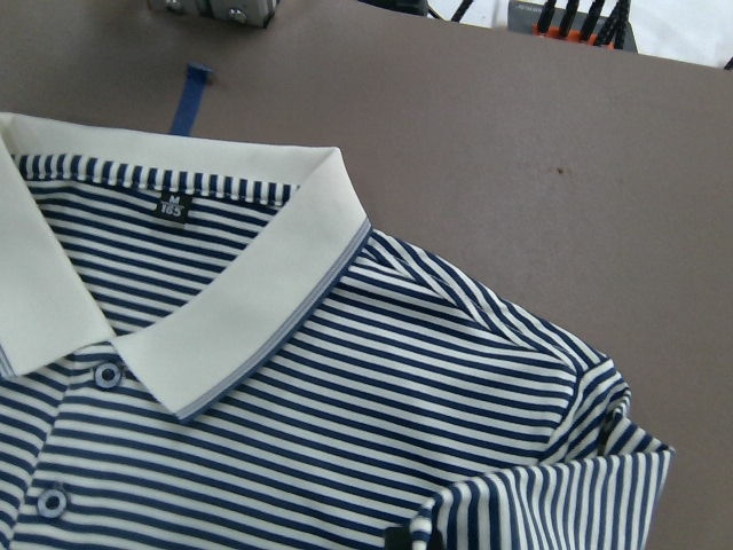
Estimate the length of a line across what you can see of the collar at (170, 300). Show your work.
True span ≈ 12.1 cm
Edge pixels: (160, 402), (188, 138)
Apparent span = √((188 - 160)² + (402 - 138)²) = 265 px
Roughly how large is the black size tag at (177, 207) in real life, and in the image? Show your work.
True span ≈ 1.4 cm
Edge pixels: (158, 202), (188, 210)
Apparent span = √((188 - 158)² + (210 - 202)²) = 31 px
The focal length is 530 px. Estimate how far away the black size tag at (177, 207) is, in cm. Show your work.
Depth = focal length × true span / apparent span = 530 × 1.4 / 31 = 23.9 cm
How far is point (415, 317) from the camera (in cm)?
23.2
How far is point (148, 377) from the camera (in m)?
0.21
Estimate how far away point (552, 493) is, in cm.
18.5
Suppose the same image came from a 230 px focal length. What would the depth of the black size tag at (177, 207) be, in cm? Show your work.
Depth = focal length × true span / apparent span = 230 × 1.4 / 31 = 10.4 cm
